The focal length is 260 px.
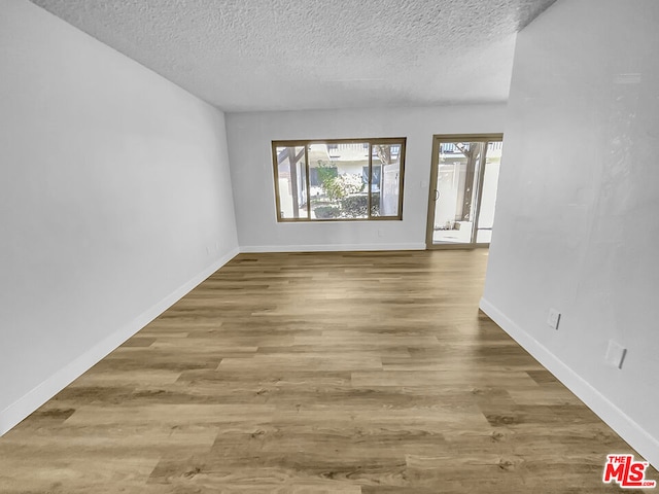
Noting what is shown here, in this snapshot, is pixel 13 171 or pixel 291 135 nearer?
pixel 13 171

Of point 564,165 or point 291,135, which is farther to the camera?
point 291,135

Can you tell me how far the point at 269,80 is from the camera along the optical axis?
2.95 meters

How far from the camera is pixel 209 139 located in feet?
12.7

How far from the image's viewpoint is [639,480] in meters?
1.16

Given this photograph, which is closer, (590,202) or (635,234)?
(635,234)

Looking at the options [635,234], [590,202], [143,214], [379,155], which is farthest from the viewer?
[379,155]

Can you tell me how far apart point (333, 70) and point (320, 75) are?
19cm

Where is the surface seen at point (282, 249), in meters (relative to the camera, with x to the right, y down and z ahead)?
(-0.90, 0.05, 5.00)

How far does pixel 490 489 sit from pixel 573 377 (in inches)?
40.0

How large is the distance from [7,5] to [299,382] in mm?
2785

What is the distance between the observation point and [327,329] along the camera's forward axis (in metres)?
2.41

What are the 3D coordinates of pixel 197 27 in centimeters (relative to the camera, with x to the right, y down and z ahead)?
(-95, -159, 188)

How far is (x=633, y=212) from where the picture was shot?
131 centimetres

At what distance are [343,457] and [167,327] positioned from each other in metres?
2.04

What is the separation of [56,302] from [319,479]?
1.94m

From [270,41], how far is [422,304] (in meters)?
2.82

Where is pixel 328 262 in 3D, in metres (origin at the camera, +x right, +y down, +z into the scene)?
(-0.01, 0.26, 4.29)

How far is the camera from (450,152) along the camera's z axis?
15.2 feet

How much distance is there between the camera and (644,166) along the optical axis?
4.14 feet

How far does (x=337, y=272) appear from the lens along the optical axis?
3.87m

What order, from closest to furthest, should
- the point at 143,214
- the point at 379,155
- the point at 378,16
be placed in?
the point at 378,16 < the point at 143,214 < the point at 379,155

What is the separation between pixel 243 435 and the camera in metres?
1.40
